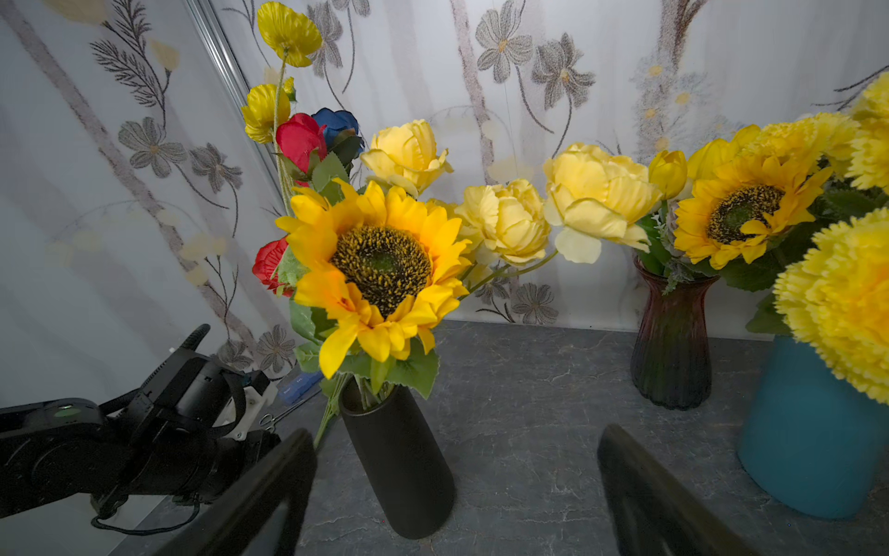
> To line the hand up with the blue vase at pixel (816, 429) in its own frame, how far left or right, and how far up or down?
Right 33.7 centimeters, then down 16.6 centimeters.
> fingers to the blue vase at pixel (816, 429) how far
40.0 centimeters.
